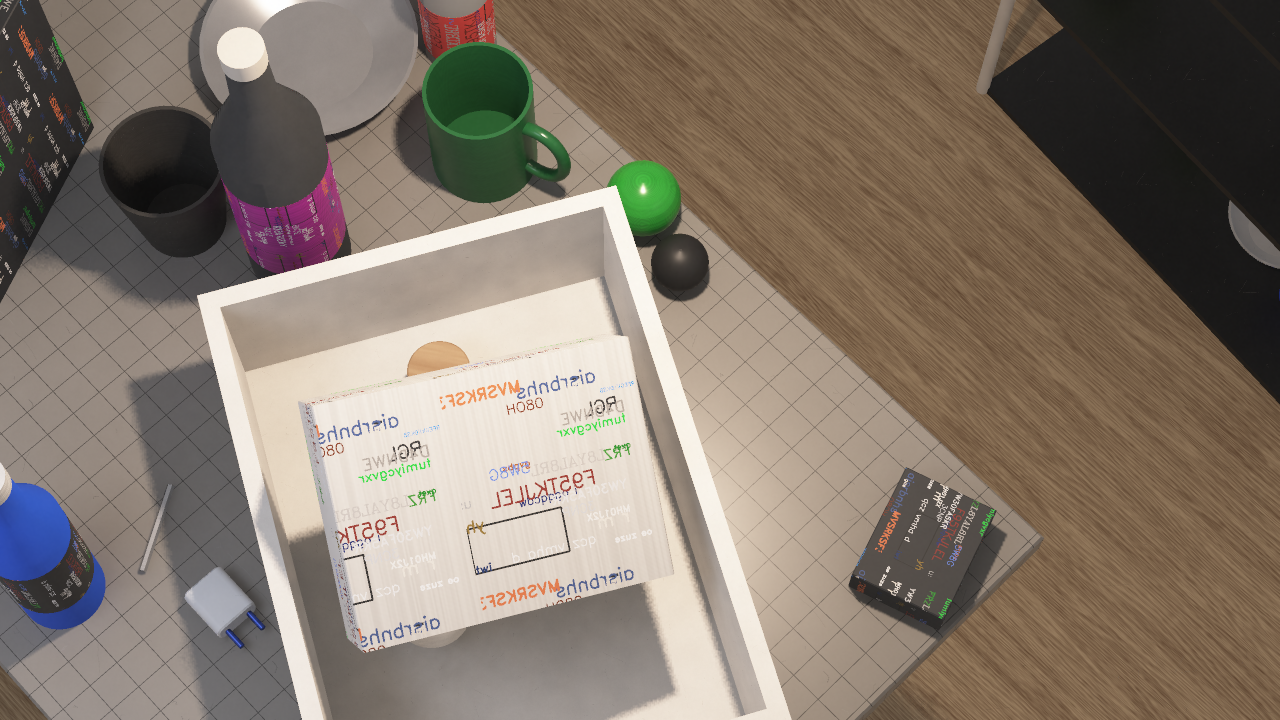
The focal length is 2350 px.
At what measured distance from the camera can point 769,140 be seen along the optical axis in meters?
2.83

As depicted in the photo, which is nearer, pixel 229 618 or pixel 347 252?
pixel 229 618

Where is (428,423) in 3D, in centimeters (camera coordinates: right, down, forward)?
(-13.5, 4.0, 149.5)

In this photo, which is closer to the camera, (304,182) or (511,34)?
(304,182)

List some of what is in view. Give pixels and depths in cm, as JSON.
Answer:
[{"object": "box", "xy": [922, 548], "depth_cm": 164.2}, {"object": "mug", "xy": [481, 106], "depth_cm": 179.4}]

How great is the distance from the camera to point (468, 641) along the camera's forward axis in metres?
1.64

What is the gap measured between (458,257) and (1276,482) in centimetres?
135.0

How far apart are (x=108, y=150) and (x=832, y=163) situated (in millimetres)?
1296

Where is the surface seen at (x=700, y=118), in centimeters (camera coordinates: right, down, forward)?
(7.3, -29.3, 284.6)

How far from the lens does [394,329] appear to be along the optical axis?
1.73m

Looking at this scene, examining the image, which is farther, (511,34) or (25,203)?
(511,34)

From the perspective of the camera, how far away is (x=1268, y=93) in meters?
2.56

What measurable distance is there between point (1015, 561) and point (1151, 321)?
1144 mm

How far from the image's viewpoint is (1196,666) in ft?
8.49

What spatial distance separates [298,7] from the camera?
1.83 m

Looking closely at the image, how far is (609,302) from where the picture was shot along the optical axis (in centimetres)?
174.0

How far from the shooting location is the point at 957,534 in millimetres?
1646

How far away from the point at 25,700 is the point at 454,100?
1110mm
